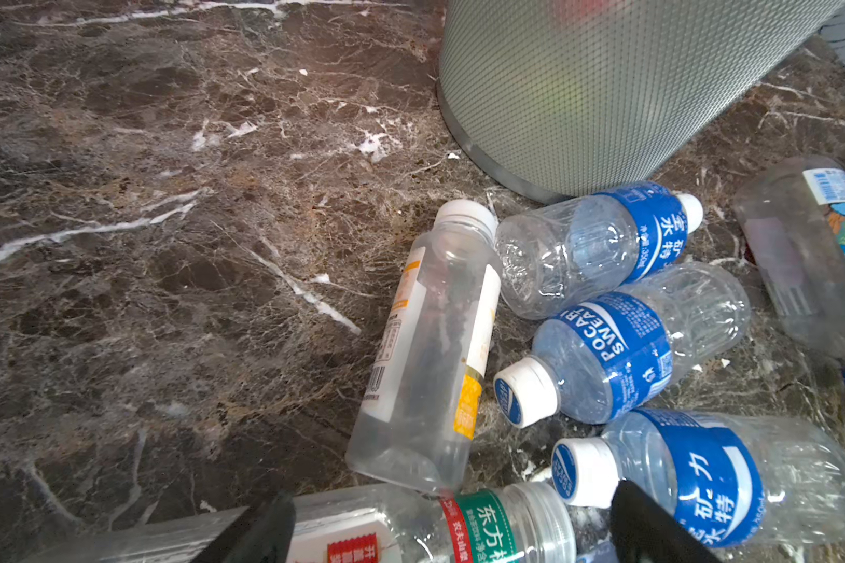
> Tell me if the green-labelled bottle at 479,544 is up or down from the yellow-white-labelled bottle at 431,345 in this photo.
[A] down
[B] up
[A] down
> Should the robot shift its gripper right or left to close the space between the gripper and the green-labelled bottle at 479,544?
[A] left
[B] right
[B] right
> i'm wondering: would 1 cm forward leave the fingertips short of the green-labelled bottle at 479,544?
[A] No
[B] Yes
[B] Yes
> Does a forward translation of 20 cm carry the gripper's fingertips past the point level with the yellow-white-labelled bottle at 431,345?
[A] Yes
[B] No
[A] Yes
